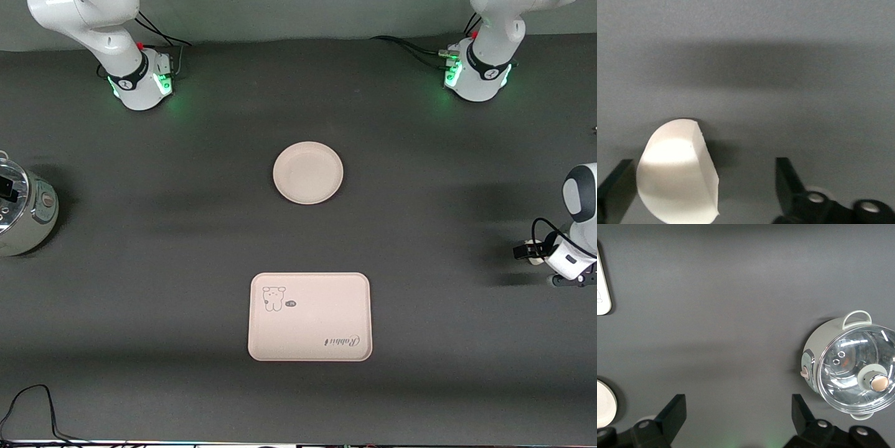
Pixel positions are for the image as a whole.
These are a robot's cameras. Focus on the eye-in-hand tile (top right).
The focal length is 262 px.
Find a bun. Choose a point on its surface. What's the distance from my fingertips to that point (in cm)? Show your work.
Where the fingertips would meet: pixel (706, 177), depth ≈ 16.4 cm
Bun: pixel (677, 184), depth ≈ 14.7 cm
Ahead = object depth - fingertip depth = 14.7 - 16.4 = -1.7 cm
Right of the fingertips ≈ -1.5 cm
Down from the fingertips ≈ -0.2 cm
Distance = √(ahead² + right² + down²) = √((-1.7)² + (-1.5)² + (-0.2)²) = 2.3 cm
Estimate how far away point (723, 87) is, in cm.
16.8
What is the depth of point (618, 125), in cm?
17.5
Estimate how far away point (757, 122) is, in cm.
17.4
